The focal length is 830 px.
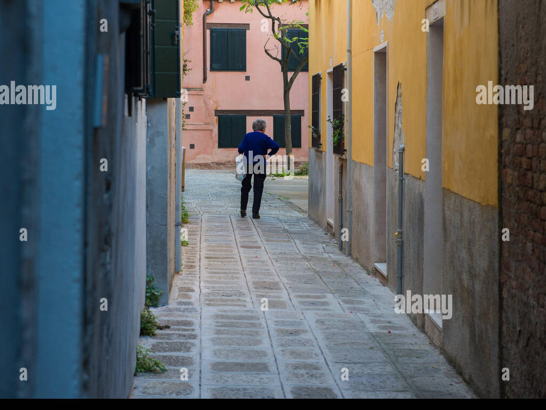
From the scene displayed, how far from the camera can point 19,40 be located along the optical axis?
2644 mm

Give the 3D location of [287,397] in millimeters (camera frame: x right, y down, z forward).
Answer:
(91, 1216, 5257)

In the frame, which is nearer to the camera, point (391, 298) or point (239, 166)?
point (391, 298)

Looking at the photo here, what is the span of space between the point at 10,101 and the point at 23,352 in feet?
2.63

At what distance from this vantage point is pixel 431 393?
18.0ft

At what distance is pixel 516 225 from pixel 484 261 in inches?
25.7

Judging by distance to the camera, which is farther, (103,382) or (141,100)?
(141,100)

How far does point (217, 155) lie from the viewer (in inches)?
1172

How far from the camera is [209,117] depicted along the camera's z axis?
2974 centimetres

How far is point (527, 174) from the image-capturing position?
14.7ft

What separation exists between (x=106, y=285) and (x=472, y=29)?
3328mm

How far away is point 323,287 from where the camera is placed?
9132 millimetres

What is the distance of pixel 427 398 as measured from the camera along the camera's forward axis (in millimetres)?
5368

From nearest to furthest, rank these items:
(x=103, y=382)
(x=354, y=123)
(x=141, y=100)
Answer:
(x=103, y=382) → (x=141, y=100) → (x=354, y=123)

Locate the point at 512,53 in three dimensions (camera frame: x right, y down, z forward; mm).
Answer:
(1364, -862, 4722)

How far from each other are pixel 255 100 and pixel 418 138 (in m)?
22.8

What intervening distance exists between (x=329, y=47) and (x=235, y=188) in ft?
28.1

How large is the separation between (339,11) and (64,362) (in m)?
10.7

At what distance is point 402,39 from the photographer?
8.34m

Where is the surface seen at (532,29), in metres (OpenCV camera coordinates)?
(1.36, -0.92, 4.35)

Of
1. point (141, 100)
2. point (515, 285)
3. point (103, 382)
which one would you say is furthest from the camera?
point (141, 100)

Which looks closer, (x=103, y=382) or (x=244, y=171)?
(x=103, y=382)

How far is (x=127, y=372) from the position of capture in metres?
4.99
